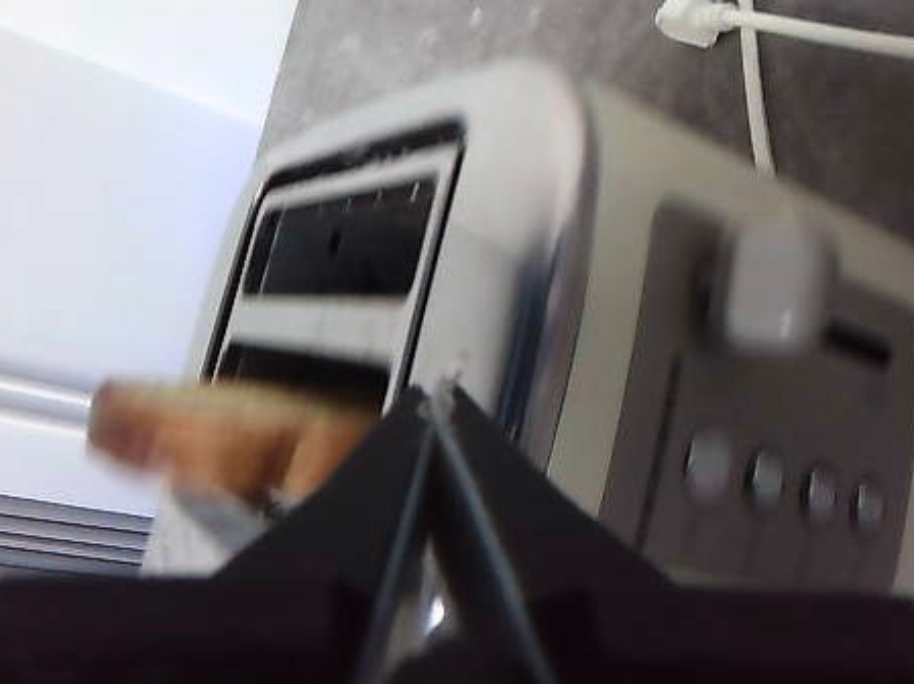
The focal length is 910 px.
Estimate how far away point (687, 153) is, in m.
0.242
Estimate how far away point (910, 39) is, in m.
0.341
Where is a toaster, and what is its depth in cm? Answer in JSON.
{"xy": [509, 233], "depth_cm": 22.2}
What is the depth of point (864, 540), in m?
0.253
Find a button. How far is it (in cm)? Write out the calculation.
Position in the image: (709, 461)
Opposite edges: (708, 430), (708, 499)
Span in pixels = 499 − 430 = 69 px
Actual span ≈ 1.7 cm
Distance from the camera = focal length × actual span / span in pixels = 910 × 1.7 / 69 = 22.4 cm
